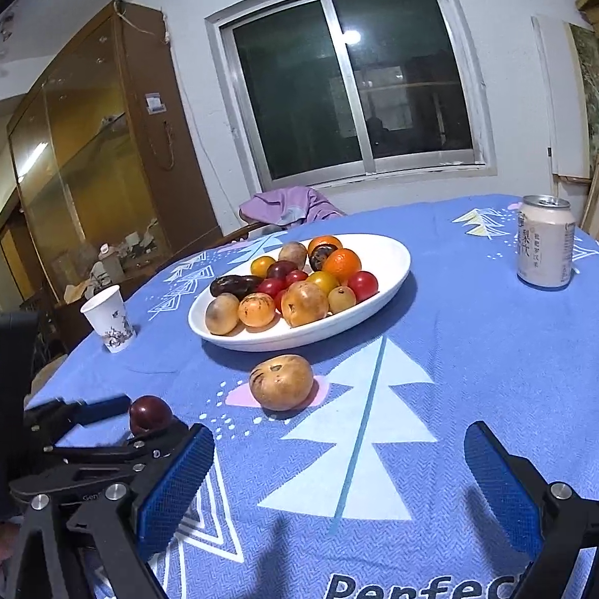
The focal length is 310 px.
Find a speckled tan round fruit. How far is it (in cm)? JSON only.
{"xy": [280, 381], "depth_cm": 21.0}
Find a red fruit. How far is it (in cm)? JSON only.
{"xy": [362, 283], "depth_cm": 29.9}
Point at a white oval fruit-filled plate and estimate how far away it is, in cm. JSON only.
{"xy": [382, 255], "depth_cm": 37.3}
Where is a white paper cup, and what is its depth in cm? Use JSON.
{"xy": [105, 310], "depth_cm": 35.1}
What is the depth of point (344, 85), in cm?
111.7
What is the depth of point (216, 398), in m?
0.255
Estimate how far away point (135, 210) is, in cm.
111.8
